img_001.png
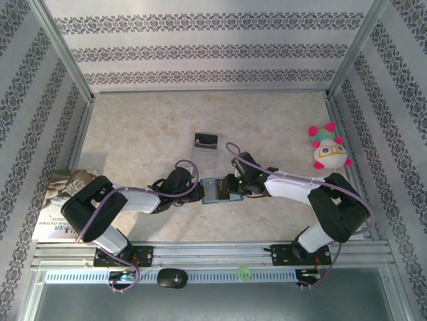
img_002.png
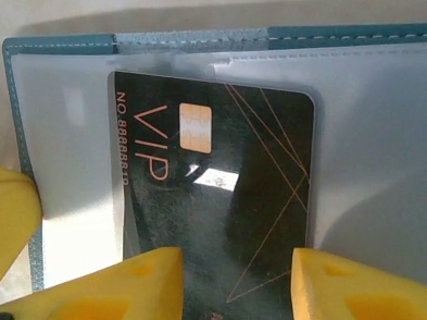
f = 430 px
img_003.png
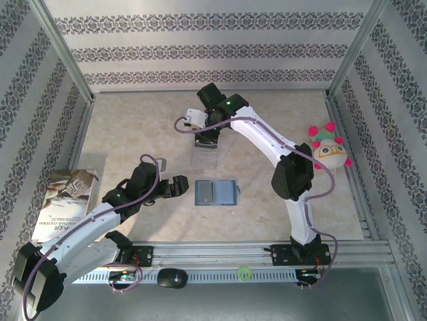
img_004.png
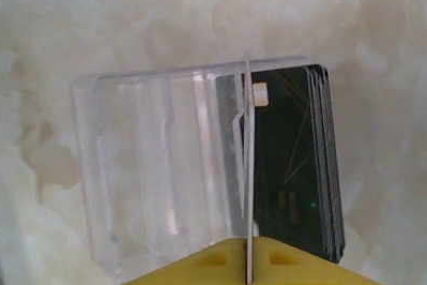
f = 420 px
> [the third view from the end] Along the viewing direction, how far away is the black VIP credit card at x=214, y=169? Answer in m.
I'd say 0.102 m.
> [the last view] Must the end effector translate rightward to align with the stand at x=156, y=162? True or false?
false
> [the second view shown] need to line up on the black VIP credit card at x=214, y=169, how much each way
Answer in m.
You'd go 0.006 m left and 0.015 m up.
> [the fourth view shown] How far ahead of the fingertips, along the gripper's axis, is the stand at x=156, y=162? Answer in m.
The stand at x=156, y=162: 0.138 m.
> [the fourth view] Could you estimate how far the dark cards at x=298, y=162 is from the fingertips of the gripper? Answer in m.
It's 0.106 m.
